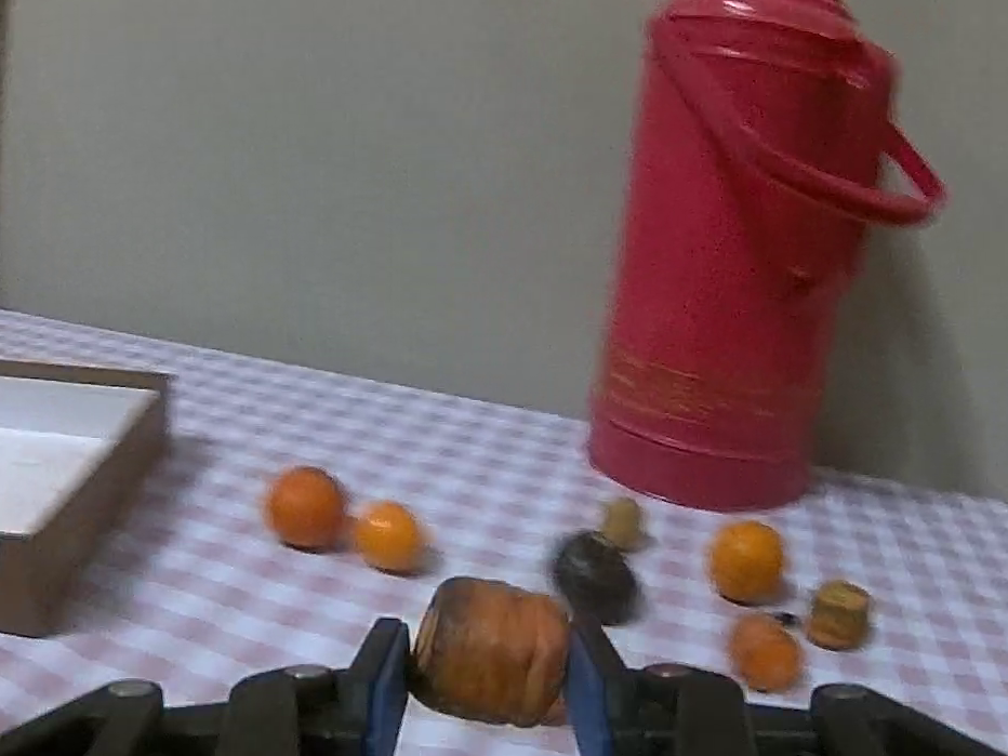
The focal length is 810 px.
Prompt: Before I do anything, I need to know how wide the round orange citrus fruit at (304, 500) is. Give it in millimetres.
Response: 38 mm

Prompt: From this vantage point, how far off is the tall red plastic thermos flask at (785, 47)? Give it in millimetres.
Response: 384 mm

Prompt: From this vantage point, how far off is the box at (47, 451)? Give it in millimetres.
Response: 426 mm

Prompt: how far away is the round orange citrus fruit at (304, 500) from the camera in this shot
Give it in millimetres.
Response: 366 mm

